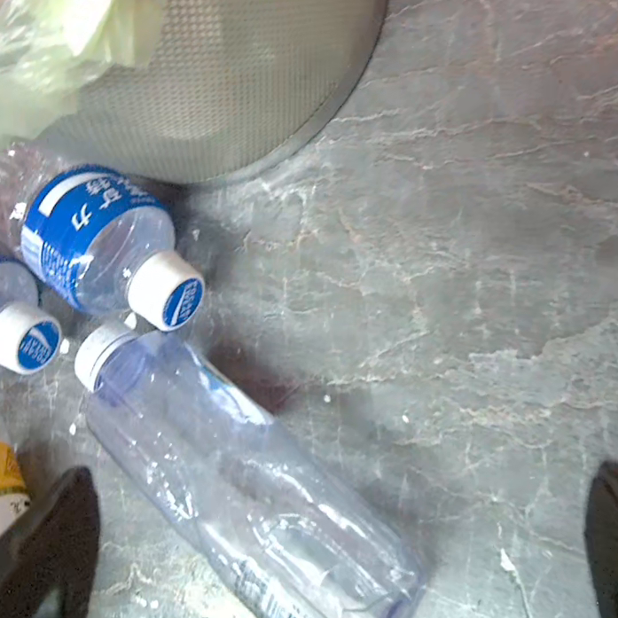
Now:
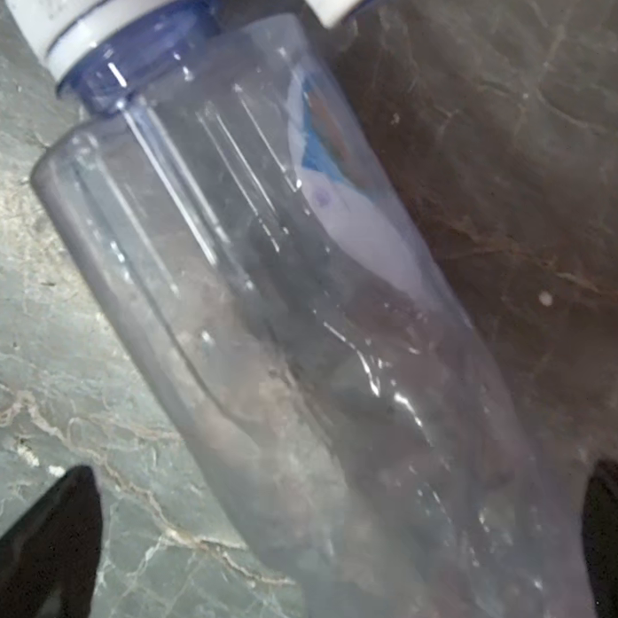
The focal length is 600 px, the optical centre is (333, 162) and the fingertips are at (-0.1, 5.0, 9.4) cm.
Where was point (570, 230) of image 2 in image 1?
[323, 360]
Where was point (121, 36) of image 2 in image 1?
[105, 367]
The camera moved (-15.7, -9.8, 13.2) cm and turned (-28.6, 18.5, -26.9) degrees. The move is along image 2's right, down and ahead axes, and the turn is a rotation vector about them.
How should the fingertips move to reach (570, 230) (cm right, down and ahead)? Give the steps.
Same point in image 1: (323, 360)
Lens distortion: small
Without the rotation = (323, 360) rotated by (28.6, -18.5, 26.9) degrees = (105, -11)
Parallax in x = 105 − 570 = -465 px
Pixels from centre = 105 − 333 = -228 px
Depth = (focal length × move right − pixels from centre × move ahead) ÷ parallax = (600 × (-15.7) − (-228) × 13.2) ÷ (-465) = (-9420 − (-3009.6)) ÷ (-465) = -6410.4 ÷ (-465) = 13.8 cm
Right of the camera = (x − centre x) × depth ÷ focal length = (570 − 333) × 13.8 ÷ 600 = 5.5 cm
Down from the camera = (y − centre y) × depth ÷ focal length = (230 − 162) × 13.8 ÷ 600 = 1.6 cm
Offset = (right, down, depth) − fingertips = (5.5, 1.6, 13.8) − (-0.1, 5.0, 9.4) = (5.6, -3.4, 4.4) cm
Would the fingertips close on that exact spot? no
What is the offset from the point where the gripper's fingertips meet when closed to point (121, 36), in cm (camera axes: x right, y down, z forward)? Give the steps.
Same point in image 1: (105, 367)
Lens distortion: small
Without the rotation = (105, 367) rotated by (28.6, -18.5, 26.9) degrees = (-168, -129)
Parallax in x = -168 − 121 = -289 px
Pixels from centre = -168 − 333 = -501 px
Depth = (focal length × move right − pixels from centre × move ahead) ÷ parallax = (600 × (-15.7) − (-501) × 13.2) ÷ (-289) = (-9420 − (-6613.2)) ÷ (-289) = -2806.8 ÷ (-289) = 9.7 cm
Right of the camera ≈ -3.5 cm
Down from the camera ≈ -1.9 cm
Offset = (right, down, depth) − fingertips = (-3.5, -1.9, 9.7) − (-0.1, 5.0, 9.4) = (-3.4, -6.9, 0.3) cm
Would the fingertips close on that exact spot? no
